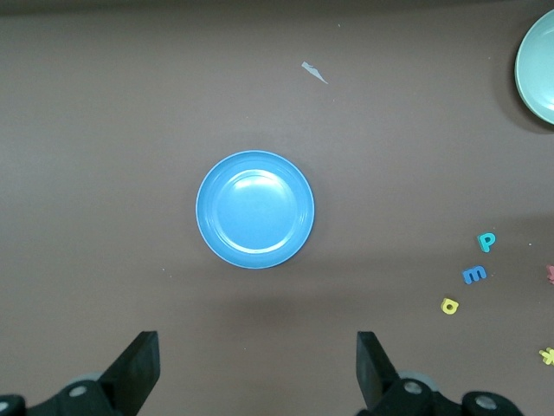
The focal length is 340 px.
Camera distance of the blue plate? About 22.7 inches.
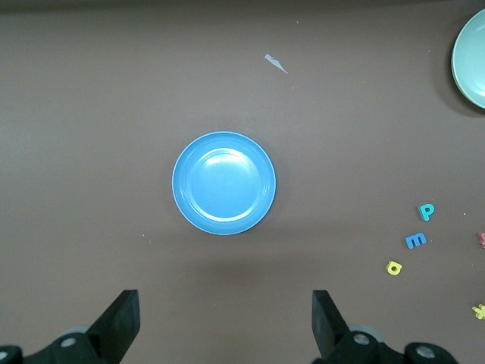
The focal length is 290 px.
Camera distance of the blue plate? About 22.7 inches.
